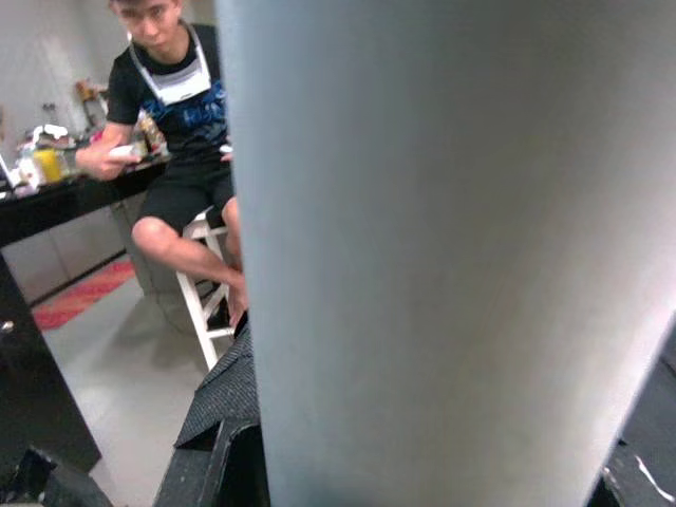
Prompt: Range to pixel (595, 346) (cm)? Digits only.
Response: 4.7

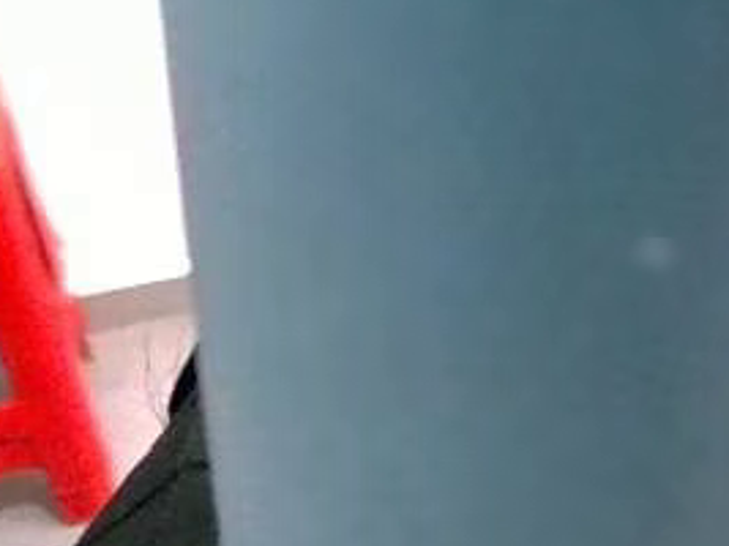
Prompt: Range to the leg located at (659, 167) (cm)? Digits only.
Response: 4.2

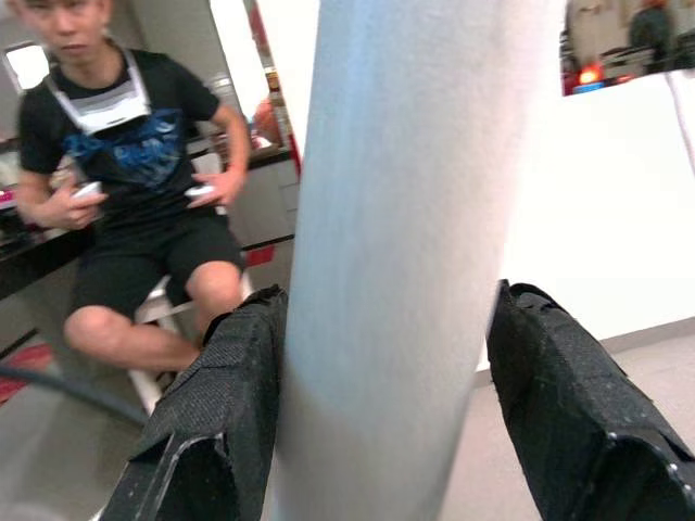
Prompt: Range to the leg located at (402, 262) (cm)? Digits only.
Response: 6.4

